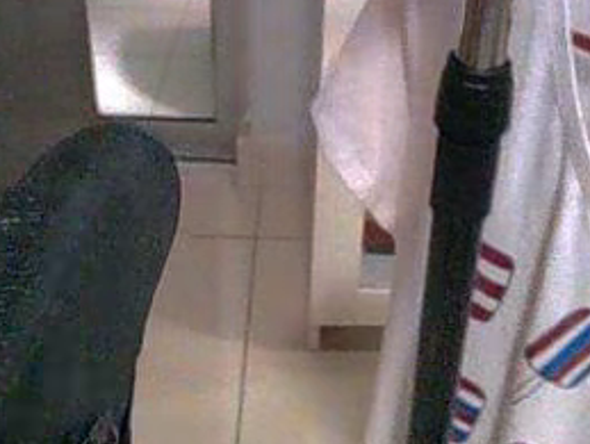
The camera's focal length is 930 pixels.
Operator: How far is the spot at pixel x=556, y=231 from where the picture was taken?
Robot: ~0.448 metres
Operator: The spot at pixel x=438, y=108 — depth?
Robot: ~0.390 metres
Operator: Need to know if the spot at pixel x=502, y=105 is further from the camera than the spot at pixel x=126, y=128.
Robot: Yes
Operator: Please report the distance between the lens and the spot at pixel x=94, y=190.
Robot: ~0.083 metres
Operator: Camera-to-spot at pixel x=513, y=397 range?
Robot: ~0.507 metres
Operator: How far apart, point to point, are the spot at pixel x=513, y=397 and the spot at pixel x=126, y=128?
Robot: ~0.444 metres
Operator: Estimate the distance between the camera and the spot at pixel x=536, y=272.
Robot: ~0.470 metres
